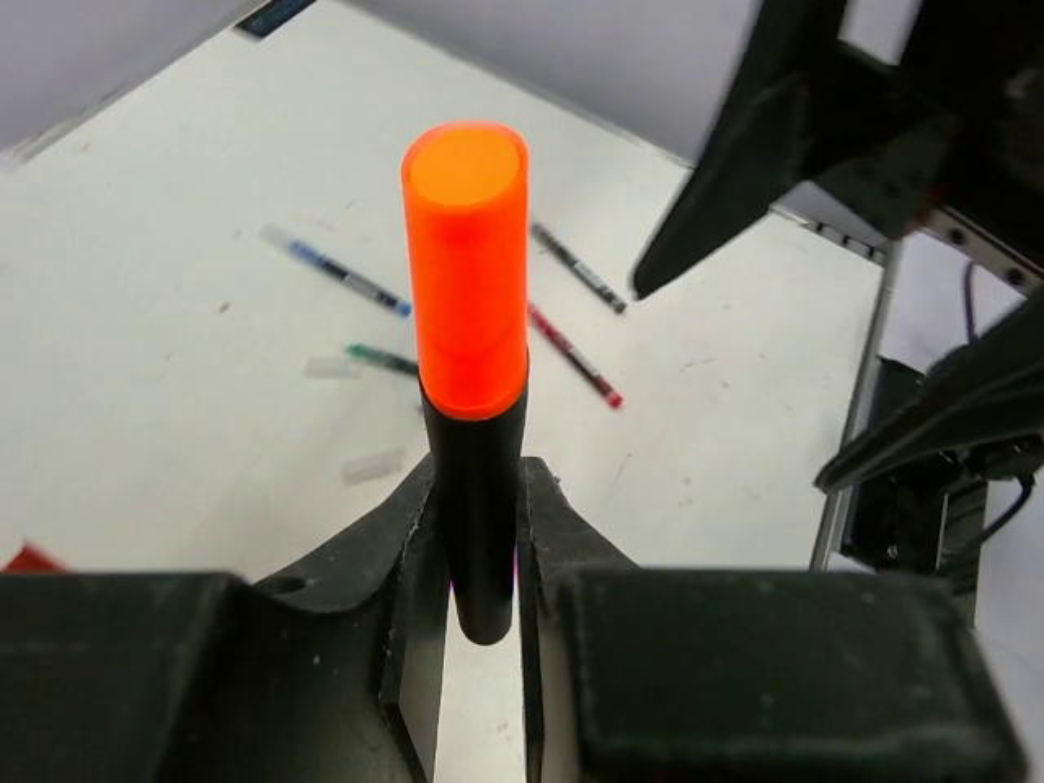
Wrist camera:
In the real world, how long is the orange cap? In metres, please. 0.042 metres.
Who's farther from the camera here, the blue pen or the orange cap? The blue pen.
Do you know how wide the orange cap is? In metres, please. 0.015 metres.
